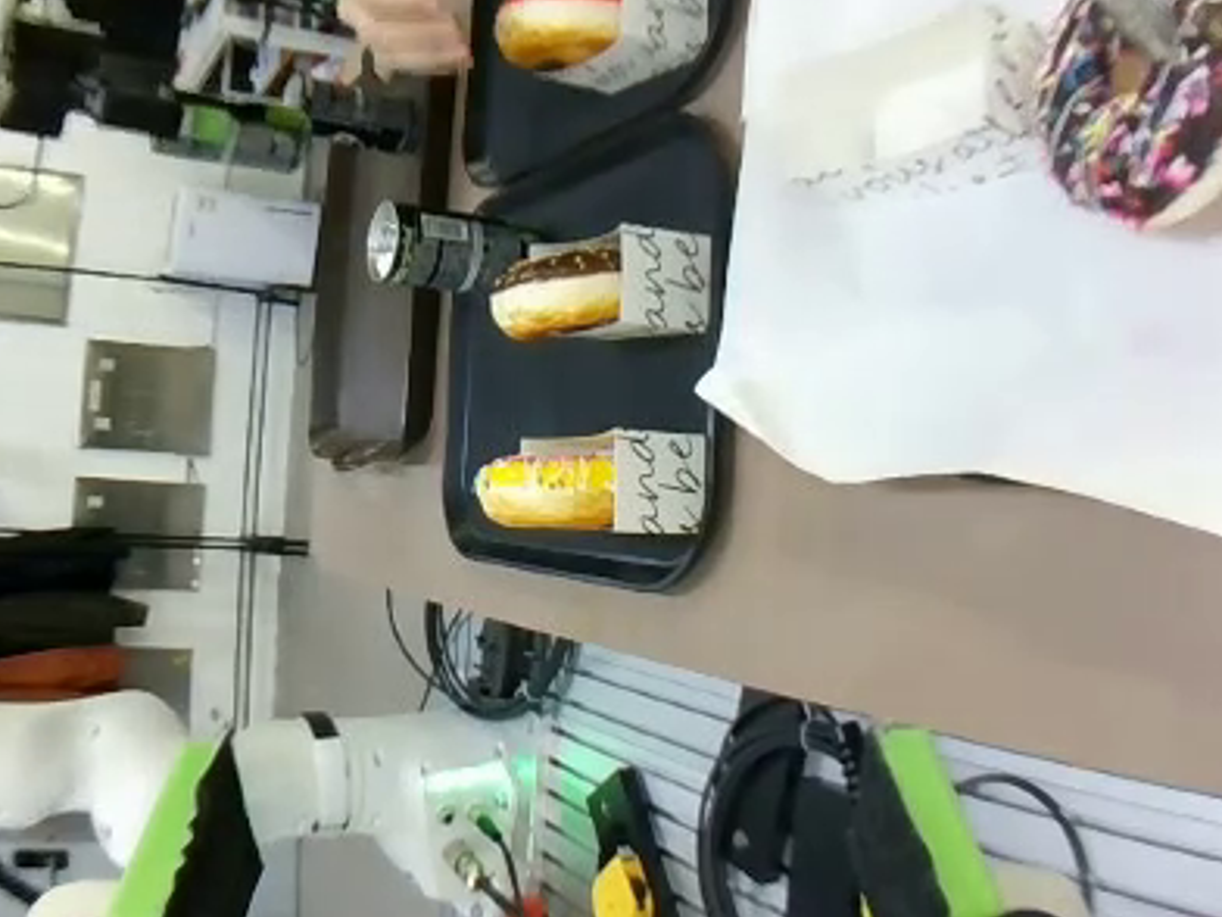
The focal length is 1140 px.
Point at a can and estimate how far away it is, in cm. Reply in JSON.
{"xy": [416, 247], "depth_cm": 65.0}
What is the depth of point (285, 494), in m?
3.839
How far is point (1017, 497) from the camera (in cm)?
38.4
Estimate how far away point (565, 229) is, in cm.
67.1
